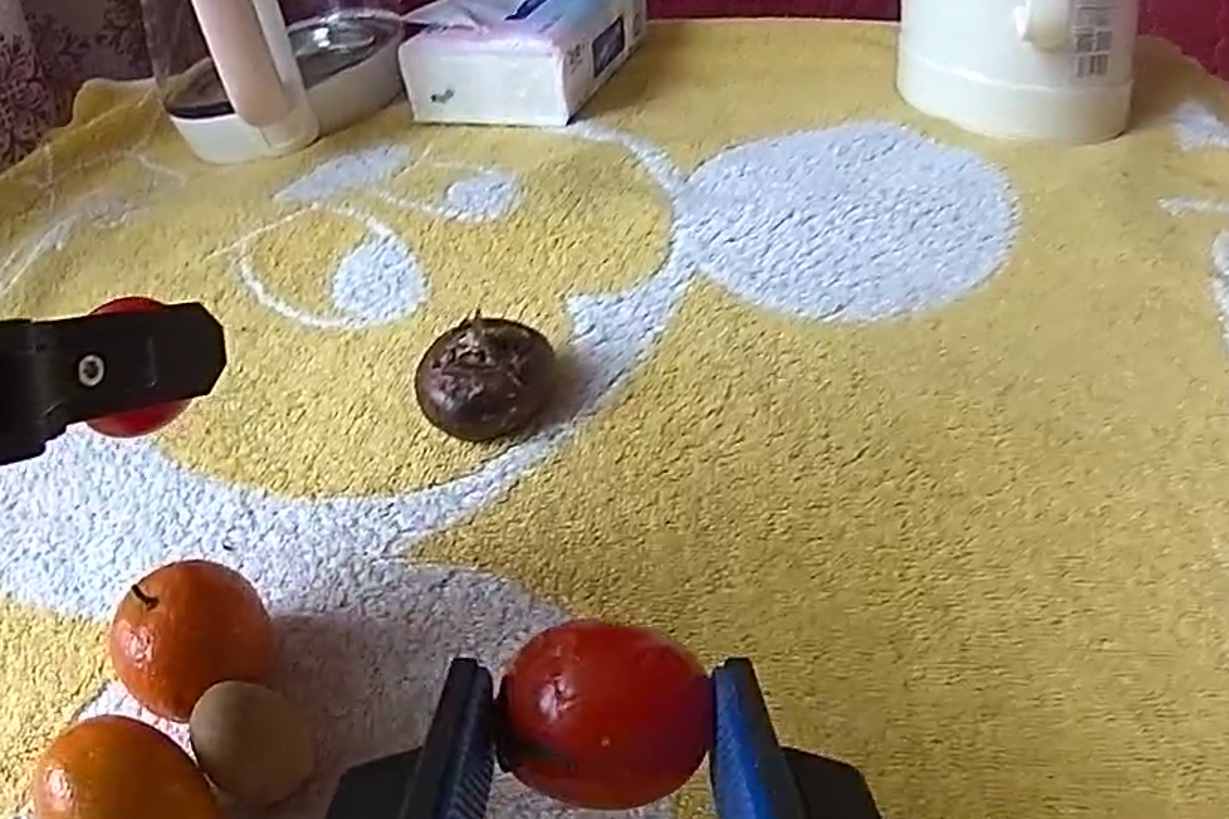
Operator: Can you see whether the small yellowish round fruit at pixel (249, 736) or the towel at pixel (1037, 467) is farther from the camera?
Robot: The towel, I'd say.
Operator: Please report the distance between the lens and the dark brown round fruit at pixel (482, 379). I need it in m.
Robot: Roughly 0.256 m from the viewpoint.
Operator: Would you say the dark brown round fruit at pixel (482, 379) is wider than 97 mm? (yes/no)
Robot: No.
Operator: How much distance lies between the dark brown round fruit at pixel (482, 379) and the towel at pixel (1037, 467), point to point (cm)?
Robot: I get 15.6 cm.
